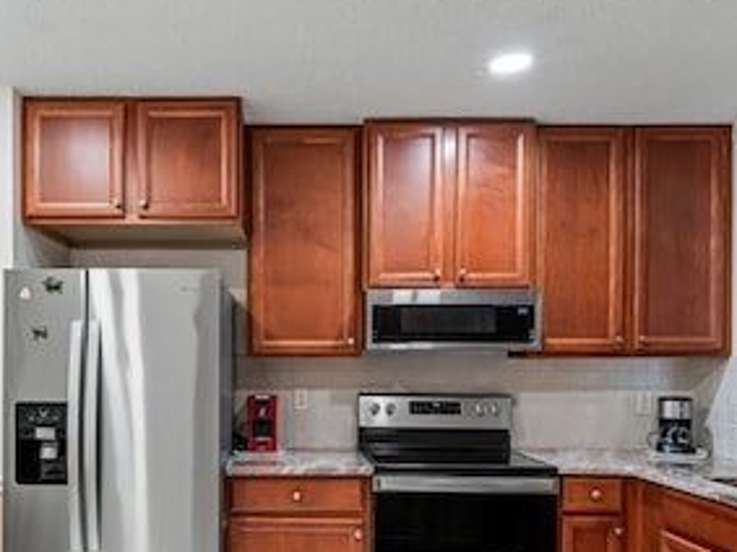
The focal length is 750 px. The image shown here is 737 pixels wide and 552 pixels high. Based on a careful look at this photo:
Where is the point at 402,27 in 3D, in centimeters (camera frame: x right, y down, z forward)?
(9, -79, 259)

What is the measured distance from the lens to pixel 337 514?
308 centimetres

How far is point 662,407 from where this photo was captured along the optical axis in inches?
149

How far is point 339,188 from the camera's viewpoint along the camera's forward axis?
3.54 m

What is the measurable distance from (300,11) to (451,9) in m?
0.47

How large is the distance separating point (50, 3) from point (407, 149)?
168 centimetres

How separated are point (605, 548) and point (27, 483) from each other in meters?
2.40

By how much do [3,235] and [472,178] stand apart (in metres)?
2.05

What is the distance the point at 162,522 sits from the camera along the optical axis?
273 cm

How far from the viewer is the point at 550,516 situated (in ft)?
10.4

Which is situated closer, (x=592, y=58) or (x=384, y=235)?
(x=592, y=58)

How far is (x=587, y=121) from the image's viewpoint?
365 centimetres

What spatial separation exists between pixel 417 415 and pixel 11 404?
1.89m

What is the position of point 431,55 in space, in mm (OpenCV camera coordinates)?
(201, -767, 2844)

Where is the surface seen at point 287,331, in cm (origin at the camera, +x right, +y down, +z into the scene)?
(-39, 27, 345)

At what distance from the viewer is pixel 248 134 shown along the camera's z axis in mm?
3502

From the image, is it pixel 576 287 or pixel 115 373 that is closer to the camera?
pixel 115 373

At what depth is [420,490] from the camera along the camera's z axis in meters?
3.07

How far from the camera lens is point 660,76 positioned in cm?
315

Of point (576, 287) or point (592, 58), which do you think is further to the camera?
point (576, 287)

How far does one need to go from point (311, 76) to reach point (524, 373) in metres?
1.84
